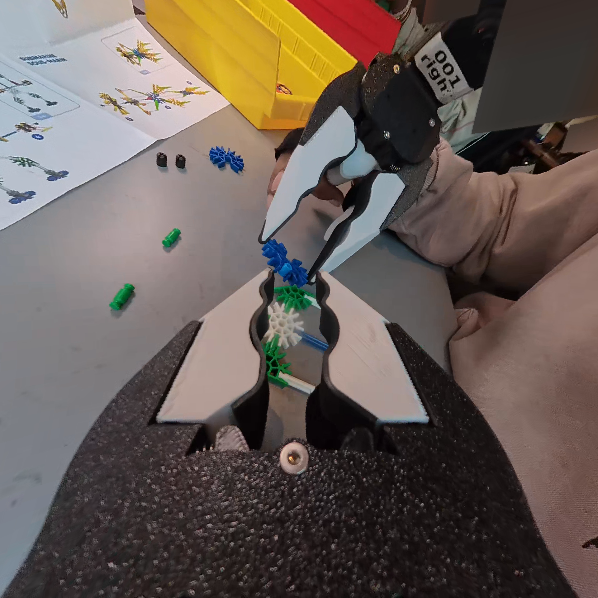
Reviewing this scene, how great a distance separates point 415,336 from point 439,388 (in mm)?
210

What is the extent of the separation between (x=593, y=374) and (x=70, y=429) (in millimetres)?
332

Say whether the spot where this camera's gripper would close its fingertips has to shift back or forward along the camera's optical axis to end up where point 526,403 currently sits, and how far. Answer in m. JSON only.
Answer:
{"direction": "forward", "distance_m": 0.048}

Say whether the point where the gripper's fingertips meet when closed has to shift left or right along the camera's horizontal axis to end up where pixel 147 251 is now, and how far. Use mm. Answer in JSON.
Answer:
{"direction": "left", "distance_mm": 112}

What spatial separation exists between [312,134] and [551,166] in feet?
13.67

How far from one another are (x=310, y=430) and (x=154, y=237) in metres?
0.18

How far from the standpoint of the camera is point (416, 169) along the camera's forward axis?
0.19 m

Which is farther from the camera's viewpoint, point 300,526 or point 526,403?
point 526,403

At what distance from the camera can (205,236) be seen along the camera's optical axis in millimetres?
216

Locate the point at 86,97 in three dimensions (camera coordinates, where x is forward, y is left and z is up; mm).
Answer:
(243, 206, 196)

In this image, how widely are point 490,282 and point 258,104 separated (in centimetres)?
39.9

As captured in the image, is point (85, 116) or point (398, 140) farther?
point (85, 116)

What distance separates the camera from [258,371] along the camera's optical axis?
0.07 m

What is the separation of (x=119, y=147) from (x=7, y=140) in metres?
0.07

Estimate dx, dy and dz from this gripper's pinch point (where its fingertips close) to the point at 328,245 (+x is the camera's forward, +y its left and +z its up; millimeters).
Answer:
(27, -21, 24)

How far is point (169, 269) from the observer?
0.607 ft

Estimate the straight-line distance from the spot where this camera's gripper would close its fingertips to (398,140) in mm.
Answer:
123

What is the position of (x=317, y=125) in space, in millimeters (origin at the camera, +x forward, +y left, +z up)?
(161, -12, 111)

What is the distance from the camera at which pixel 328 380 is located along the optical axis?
74 millimetres

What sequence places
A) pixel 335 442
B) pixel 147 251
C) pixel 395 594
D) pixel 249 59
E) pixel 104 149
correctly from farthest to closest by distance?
pixel 249 59 → pixel 104 149 → pixel 147 251 → pixel 335 442 → pixel 395 594

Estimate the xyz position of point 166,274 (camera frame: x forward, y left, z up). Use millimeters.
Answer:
(182, 96, 18)

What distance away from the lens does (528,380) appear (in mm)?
207

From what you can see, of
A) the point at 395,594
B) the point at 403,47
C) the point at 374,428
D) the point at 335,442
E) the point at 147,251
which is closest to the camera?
the point at 395,594

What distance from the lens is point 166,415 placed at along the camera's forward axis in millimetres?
64

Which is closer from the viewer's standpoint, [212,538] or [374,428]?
[212,538]

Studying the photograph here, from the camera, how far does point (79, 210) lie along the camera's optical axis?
0.588 ft

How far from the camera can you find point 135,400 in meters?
0.07
